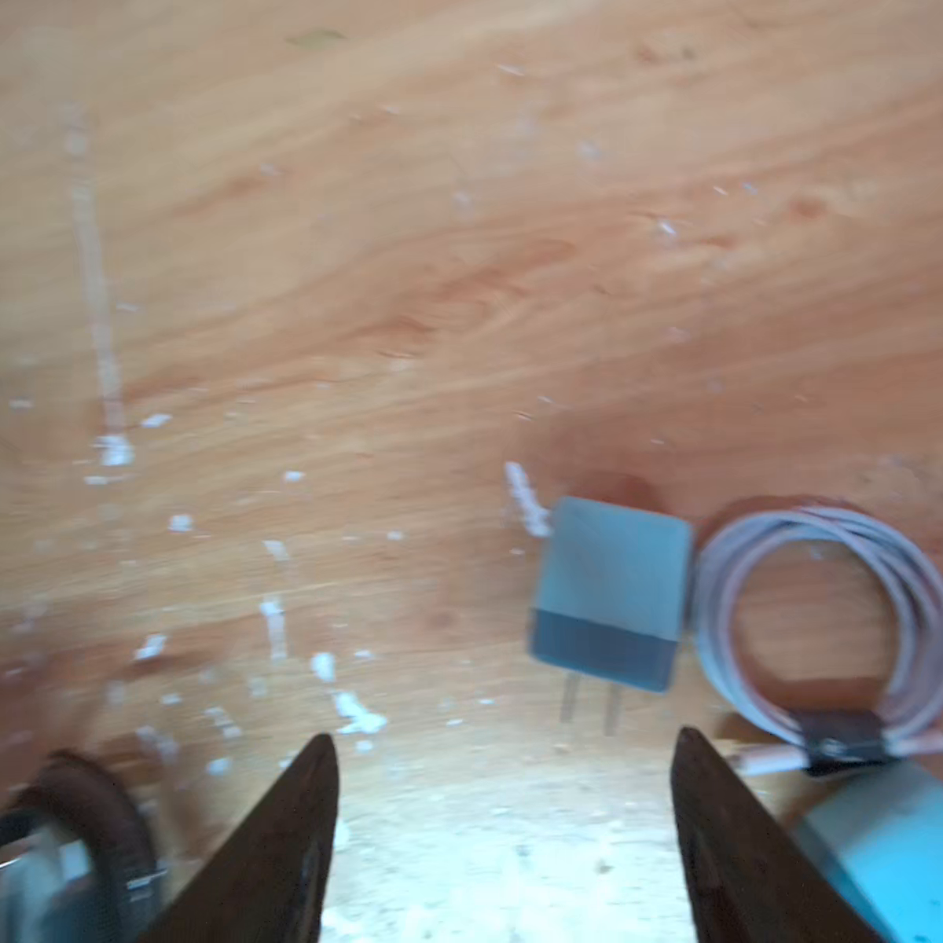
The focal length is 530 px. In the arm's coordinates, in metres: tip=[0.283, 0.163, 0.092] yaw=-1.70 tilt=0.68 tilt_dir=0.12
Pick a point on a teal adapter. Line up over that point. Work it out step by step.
Teal adapter: pixel (610, 604)
Where the gripper would land: (560, 675)
Offset right in the picture ≈ 0.017 m
Offset up in the picture ≈ 0.022 m
Picture right, in the arm's axes = (cos(yaw), sin(yaw)) = (cos(-1.70), sin(-1.70)) = (-0.129, -0.992)
Picture up, in the arm's axes = (-sin(yaw), cos(yaw)) = (0.992, -0.129)
Move = offset right * picture right + offset up * picture up = 0.017 * (-0.129, -0.992) + 0.022 * (0.992, -0.129) = (0.020, -0.020) m
Target = tip + move = (0.283, 0.163) + (0.020, -0.020) = (0.303, 0.143) m
Distance to move = sqrt(0.020^2 + (-0.020)^2) = 0.028 m
Lined up already (within 0.02 m)? 0.028 >= 0.02, so no
